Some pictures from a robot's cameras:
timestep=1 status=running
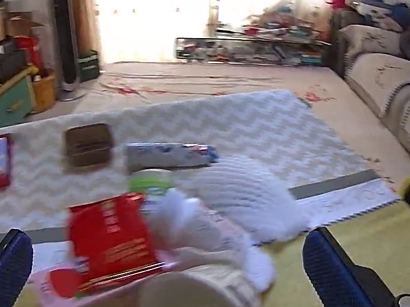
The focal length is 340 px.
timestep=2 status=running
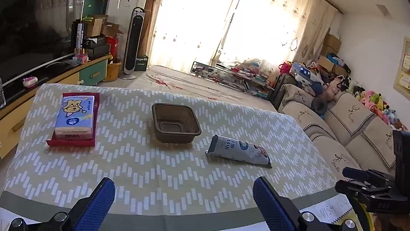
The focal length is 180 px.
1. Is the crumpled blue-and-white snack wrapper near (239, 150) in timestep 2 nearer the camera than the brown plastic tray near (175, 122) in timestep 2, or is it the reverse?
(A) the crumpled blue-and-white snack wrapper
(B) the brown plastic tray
A
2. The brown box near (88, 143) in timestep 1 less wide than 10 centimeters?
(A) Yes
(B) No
A
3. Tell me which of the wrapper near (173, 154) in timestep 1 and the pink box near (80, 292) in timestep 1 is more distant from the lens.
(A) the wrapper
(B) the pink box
A
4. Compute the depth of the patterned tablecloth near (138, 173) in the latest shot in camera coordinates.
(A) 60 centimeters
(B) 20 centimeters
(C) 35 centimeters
B
